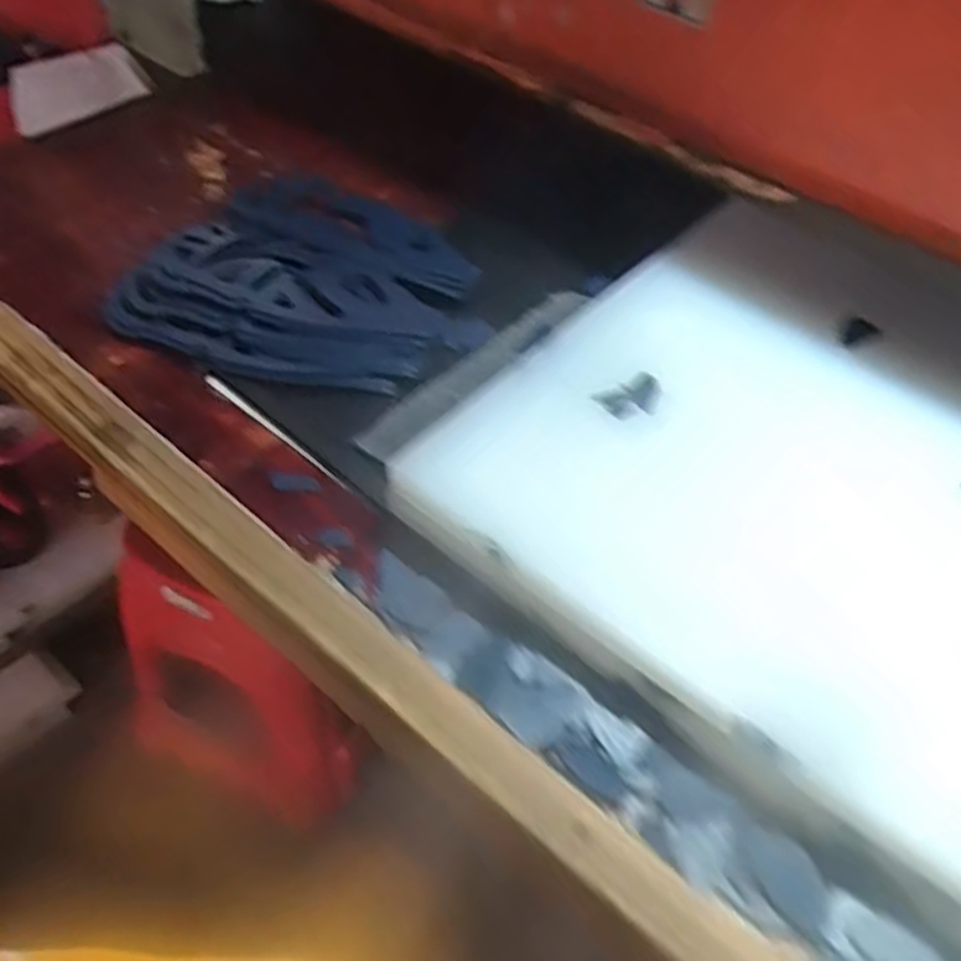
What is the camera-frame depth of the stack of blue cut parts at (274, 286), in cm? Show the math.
Edges: (124, 276), (493, 332)
Actual size across the view: about 29.9 cm
Size in the image = sqrt((493 - 124)^2 + (332 - 276)^2) = 373 px
Focal length: about 870 px
Depth = focal length * actual size / size in the image = 870 * 29.9 / 373 = 69.7 cm
